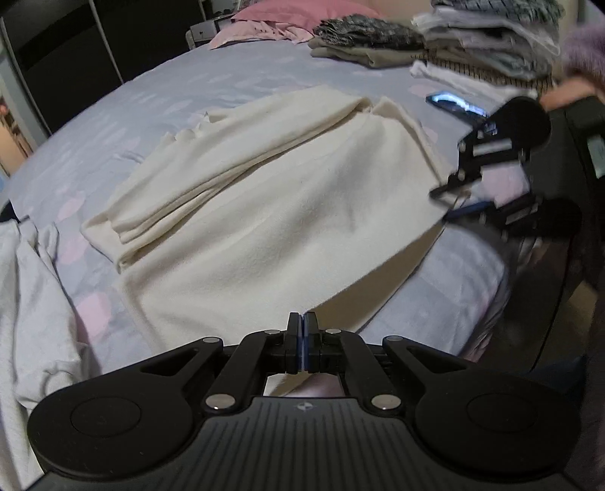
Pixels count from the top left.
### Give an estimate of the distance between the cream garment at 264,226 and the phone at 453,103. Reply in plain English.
Around 16.0 in, point to point.

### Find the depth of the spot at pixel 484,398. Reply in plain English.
Roughly 2.1 in from the viewpoint.

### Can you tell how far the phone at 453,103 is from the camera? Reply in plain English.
Around 15.5 in.

